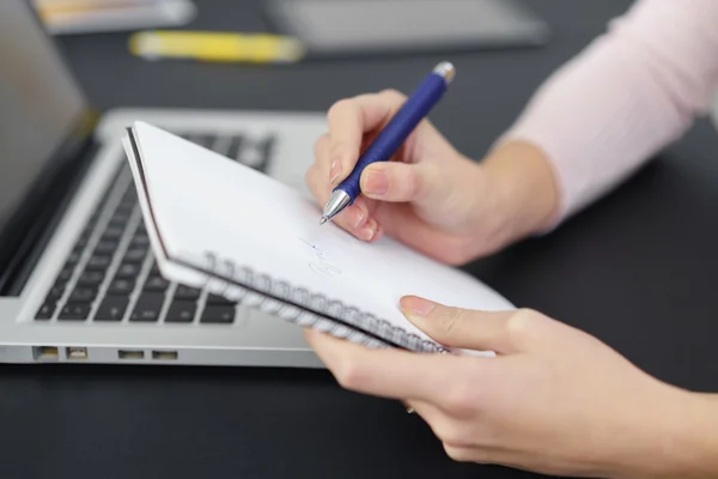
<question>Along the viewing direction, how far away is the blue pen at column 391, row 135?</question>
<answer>71.3 centimetres</answer>
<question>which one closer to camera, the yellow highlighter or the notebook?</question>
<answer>The notebook</answer>
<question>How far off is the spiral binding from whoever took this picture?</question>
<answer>56.8 centimetres</answer>
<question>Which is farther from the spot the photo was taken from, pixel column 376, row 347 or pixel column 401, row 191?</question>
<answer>Pixel column 401, row 191</answer>
